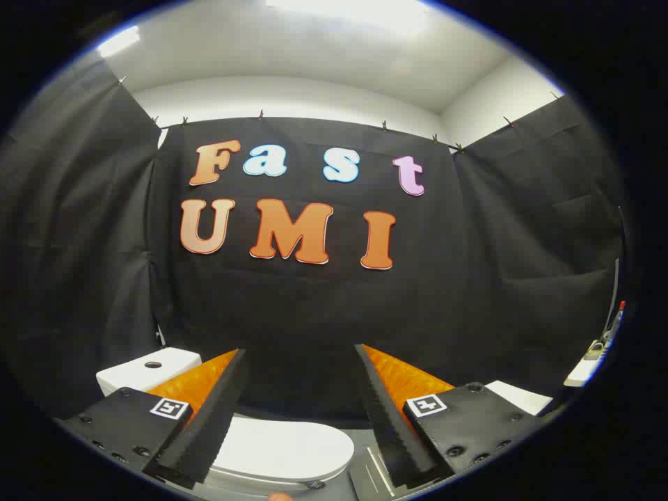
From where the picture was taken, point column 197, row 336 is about 41 in away.
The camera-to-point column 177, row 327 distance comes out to 41 in.
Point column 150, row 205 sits 40 in from the camera.
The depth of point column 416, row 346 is 45 in.
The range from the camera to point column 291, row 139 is 49 in.
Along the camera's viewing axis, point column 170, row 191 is 43 in out.
